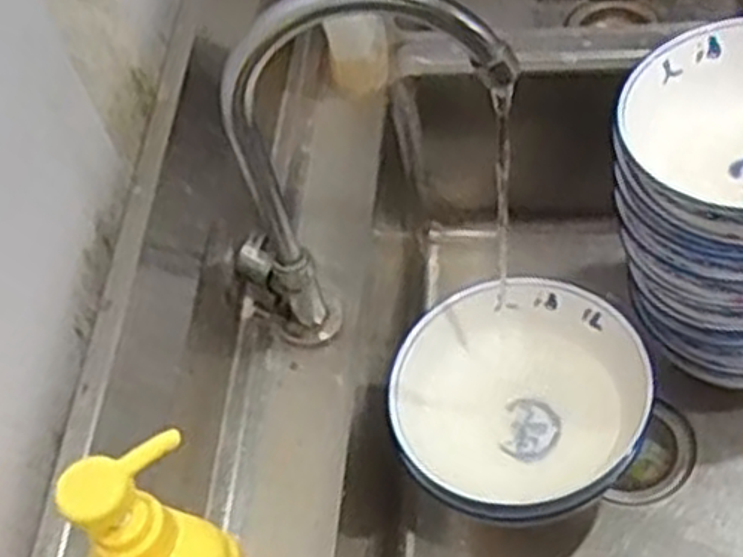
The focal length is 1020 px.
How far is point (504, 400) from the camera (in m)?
0.76
